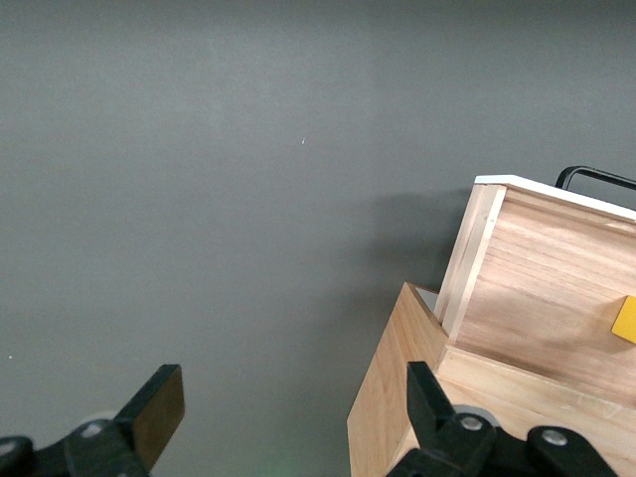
the black bar handle seen at (568, 173) alignment move from the gripper's centerline: Right: 267 millimetres; up: 113 millimetres
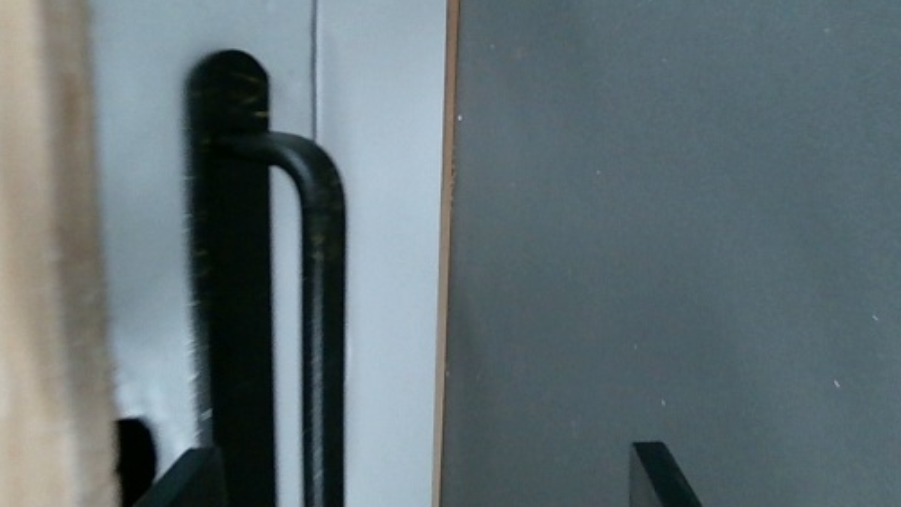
the handle seen at (234, 146) alignment move from the gripper's centerline: Left: 51 millimetres; up: 81 millimetres
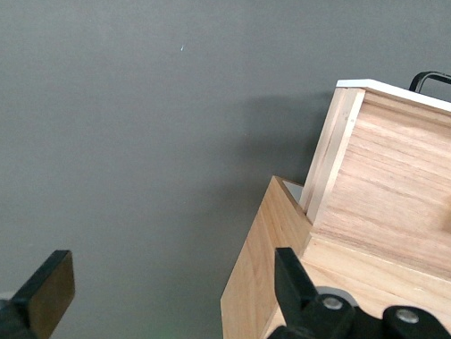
the black bar handle seen at (443, 78) alignment move from the gripper's centerline: Right: 299 millimetres; up: 114 millimetres
